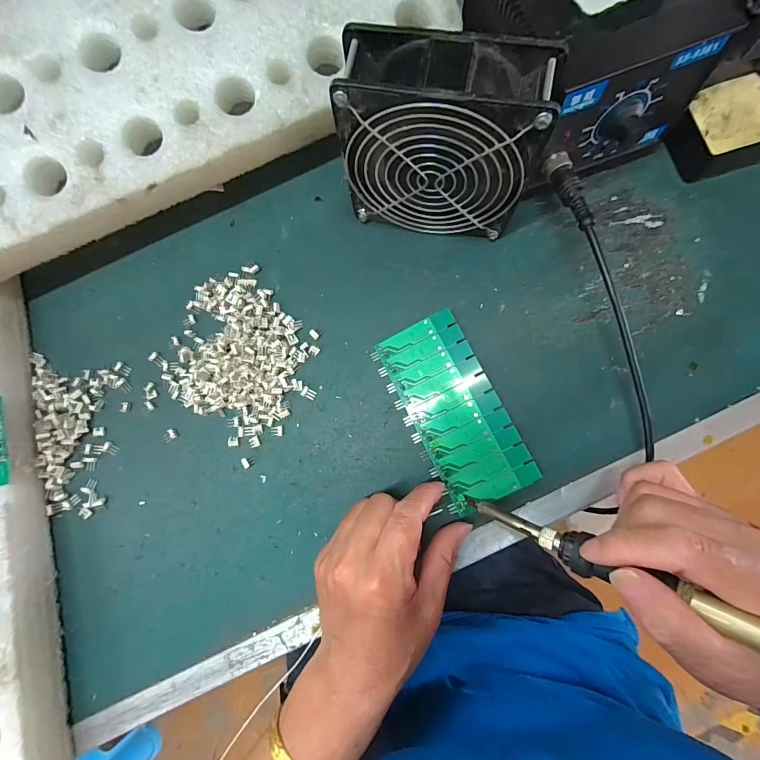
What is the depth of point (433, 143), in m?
0.222
